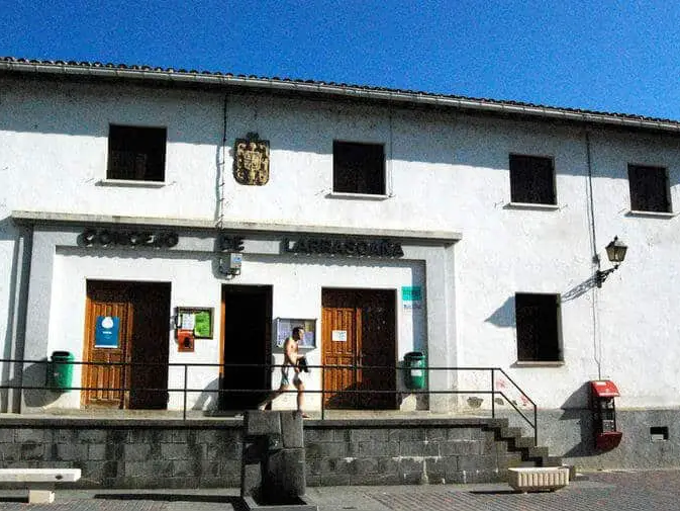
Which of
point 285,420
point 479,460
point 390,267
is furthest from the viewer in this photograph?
point 390,267

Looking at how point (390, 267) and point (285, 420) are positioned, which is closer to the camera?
point (285, 420)

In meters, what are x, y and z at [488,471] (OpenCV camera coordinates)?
(2.36, 3.42, 12.12)

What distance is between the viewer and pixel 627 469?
1454cm

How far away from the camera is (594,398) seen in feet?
47.6

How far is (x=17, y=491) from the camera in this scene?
36.6 ft

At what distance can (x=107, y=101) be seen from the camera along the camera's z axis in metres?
13.8

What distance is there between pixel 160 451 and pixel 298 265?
13.8 feet

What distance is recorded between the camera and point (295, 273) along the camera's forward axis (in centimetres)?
1386

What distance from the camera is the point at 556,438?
14290mm

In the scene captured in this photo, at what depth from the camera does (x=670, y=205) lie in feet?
52.7

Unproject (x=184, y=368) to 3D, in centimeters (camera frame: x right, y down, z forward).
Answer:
(-268, 195, 1326)

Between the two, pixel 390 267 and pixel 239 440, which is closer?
pixel 239 440

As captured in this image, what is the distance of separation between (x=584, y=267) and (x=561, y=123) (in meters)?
2.97

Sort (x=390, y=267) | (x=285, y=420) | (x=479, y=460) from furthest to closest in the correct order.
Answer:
(x=390, y=267)
(x=479, y=460)
(x=285, y=420)

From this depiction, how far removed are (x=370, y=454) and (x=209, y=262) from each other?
14.6 feet

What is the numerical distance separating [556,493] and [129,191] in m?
8.64

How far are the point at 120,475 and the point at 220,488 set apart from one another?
1449mm

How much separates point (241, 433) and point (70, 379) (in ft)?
11.1

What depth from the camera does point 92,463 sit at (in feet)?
36.7

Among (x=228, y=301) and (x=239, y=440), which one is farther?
(x=228, y=301)

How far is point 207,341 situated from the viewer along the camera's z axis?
13374 millimetres

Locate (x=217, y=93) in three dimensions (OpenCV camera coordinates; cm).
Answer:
(-225, -298, 1417)
